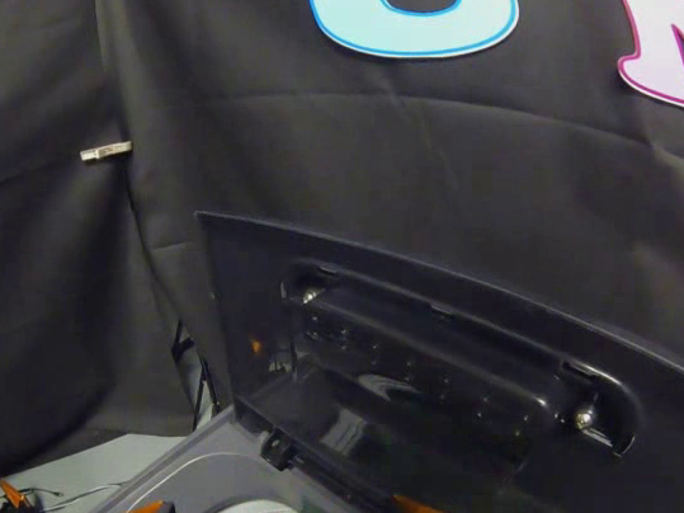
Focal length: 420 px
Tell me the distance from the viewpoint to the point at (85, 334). Approx. 34.8 in.
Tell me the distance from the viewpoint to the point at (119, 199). Approx. 34.4 in.
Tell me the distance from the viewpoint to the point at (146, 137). Approx. 31.2 in.
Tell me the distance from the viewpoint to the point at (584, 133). Approx. 16.5 in.
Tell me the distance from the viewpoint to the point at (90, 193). Approx. 32.1 in.
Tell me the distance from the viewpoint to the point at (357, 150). Approx. 23.8 in.
